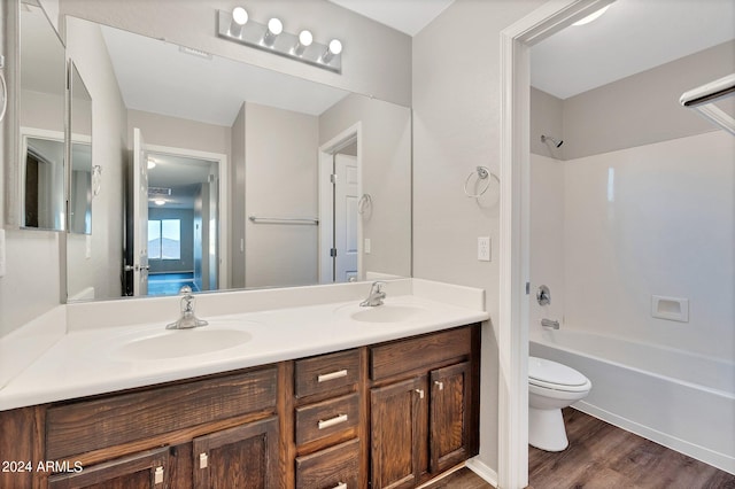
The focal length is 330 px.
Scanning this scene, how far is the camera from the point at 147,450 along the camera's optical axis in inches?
34.8

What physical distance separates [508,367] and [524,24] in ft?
5.01

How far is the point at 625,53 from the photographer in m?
2.23

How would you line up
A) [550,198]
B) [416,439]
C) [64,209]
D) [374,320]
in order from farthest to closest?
[550,198] → [374,320] → [416,439] → [64,209]

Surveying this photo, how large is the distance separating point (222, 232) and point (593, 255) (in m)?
2.86

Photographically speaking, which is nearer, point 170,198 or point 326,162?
point 170,198

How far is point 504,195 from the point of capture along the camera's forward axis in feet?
4.94

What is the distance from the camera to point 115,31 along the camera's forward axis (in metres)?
1.32

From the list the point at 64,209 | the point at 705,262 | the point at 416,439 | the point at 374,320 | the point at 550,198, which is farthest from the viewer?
the point at 550,198

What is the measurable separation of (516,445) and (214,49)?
7.44ft

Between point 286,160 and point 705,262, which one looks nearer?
point 286,160

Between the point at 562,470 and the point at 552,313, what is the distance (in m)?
1.43

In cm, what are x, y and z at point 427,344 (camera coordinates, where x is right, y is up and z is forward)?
(26, -44, 144)

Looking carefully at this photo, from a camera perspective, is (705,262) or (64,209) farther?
(705,262)

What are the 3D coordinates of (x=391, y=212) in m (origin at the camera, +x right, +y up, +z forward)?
(0.15, 0.20, 2.07)

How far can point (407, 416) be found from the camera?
1.38m

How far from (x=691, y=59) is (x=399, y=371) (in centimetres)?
288

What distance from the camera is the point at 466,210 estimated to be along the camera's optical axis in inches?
67.0

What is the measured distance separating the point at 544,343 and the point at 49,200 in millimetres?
2900

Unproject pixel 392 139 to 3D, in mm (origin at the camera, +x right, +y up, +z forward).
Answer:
(155, 661, 2062)

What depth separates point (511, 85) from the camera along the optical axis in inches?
57.9

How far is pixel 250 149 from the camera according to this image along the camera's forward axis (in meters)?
1.66

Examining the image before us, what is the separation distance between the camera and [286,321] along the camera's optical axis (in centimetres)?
141
